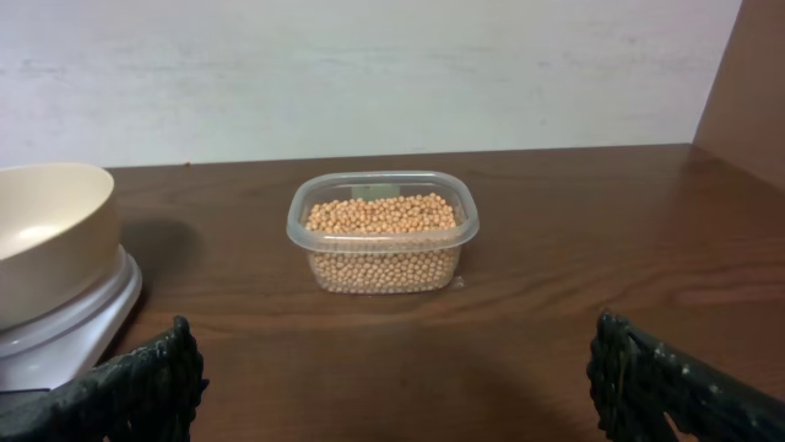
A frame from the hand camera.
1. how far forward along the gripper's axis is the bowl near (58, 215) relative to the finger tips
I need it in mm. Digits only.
247
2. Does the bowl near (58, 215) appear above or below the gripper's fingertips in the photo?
above
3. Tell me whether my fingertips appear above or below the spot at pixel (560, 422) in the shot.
above
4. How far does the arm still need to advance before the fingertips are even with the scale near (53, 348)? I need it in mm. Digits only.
140
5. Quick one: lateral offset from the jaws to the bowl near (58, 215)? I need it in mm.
297 left
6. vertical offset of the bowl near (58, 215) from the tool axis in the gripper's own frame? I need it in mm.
72 down
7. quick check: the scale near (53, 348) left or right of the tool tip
left
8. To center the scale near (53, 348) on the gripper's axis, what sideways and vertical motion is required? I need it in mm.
236 left / 126 down
